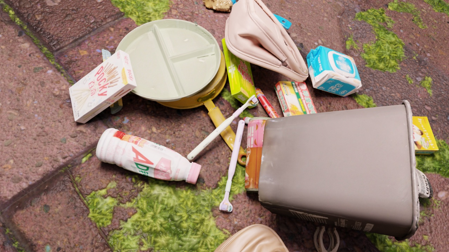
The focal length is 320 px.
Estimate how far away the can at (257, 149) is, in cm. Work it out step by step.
Endpoints: (259, 117), (247, 190)
Actual size: about 15.0 cm
Size in the image = sqrt((259 - 247)^2 + (190 - 117)^2) = 74 px
Depth = focal length * actual size / size in the image = 320 * 15.0 / 74 = 64.9 cm
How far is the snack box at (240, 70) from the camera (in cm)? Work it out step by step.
Endpoints: (224, 38), (235, 98)
Actual size: about 14.0 cm
Size in the image = sqrt((235 - 224)^2 + (98 - 38)^2) = 61 px
Depth = focal length * actual size / size in the image = 320 * 14.0 / 61 = 73.4 cm
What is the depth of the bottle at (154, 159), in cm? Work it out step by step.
Endpoints: (98, 141), (199, 174)
Actual size: about 20.7 cm
Size in the image = sqrt((199 - 98)^2 + (174 - 141)^2) = 106 px
Depth = focal length * actual size / size in the image = 320 * 20.7 / 106 = 62.5 cm
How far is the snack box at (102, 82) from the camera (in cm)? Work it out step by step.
Endpoints: (72, 110), (131, 66)
Actual size: about 15.0 cm
Size in the image = sqrt((131 - 72)^2 + (110 - 66)^2) = 74 px
Depth = focal length * actual size / size in the image = 320 * 15.0 / 74 = 64.9 cm
